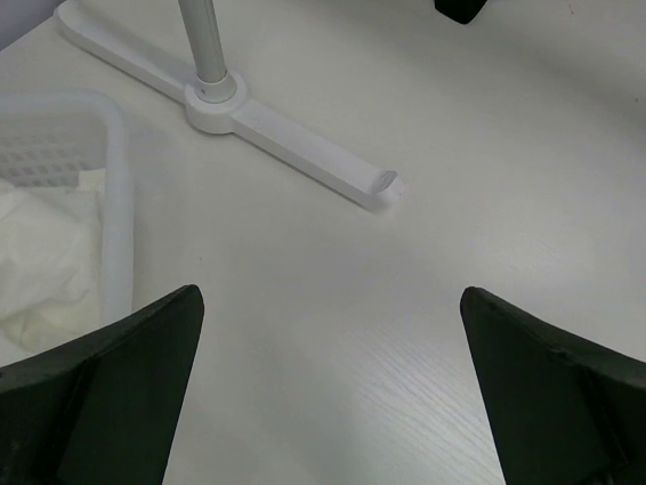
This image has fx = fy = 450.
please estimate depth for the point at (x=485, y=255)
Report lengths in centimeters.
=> approx. 36.4 cm
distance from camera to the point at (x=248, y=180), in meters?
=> approx. 0.390 m
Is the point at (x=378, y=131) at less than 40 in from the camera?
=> yes
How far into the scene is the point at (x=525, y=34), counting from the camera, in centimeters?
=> approx. 45.3 cm
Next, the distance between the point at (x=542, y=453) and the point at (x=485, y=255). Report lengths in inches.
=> approx. 11.4 in
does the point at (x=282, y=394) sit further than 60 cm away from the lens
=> no
